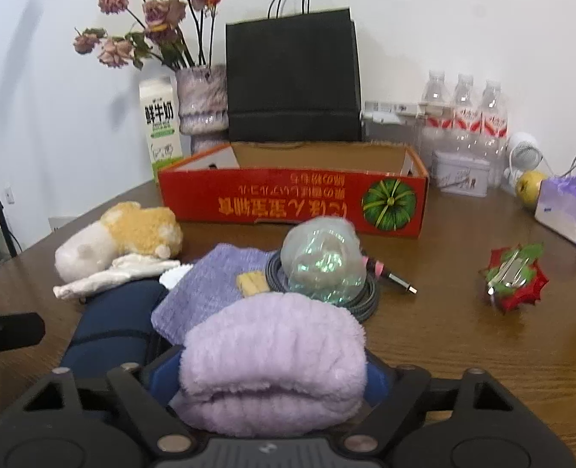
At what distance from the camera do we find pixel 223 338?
105 millimetres

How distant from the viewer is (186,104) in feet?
1.949

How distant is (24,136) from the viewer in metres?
0.930

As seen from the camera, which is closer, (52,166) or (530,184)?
(530,184)

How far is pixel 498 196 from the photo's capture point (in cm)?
49.5

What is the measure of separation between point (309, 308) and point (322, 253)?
0.087m

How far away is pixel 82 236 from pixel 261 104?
1.395 ft

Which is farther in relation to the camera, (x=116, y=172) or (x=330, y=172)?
(x=116, y=172)

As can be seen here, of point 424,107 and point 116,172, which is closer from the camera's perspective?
point 424,107

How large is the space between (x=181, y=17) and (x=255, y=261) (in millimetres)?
510

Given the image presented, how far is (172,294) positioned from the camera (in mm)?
208

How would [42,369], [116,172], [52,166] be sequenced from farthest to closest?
1. [52,166]
2. [116,172]
3. [42,369]

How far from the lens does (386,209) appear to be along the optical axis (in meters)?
0.325

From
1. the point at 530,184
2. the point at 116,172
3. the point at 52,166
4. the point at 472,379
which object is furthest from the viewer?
the point at 52,166

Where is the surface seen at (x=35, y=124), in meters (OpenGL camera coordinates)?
(-0.960, 0.470, -0.891)

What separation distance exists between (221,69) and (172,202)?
1.135ft

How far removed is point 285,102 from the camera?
22.04 inches

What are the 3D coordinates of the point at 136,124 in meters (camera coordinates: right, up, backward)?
(-0.420, 0.323, -0.790)

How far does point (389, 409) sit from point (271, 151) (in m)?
0.538

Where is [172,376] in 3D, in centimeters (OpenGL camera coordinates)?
(-4.0, -4.9, -9.7)

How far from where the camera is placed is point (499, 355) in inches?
6.62

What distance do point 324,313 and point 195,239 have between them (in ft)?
0.865

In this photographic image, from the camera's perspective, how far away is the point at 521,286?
19.5cm
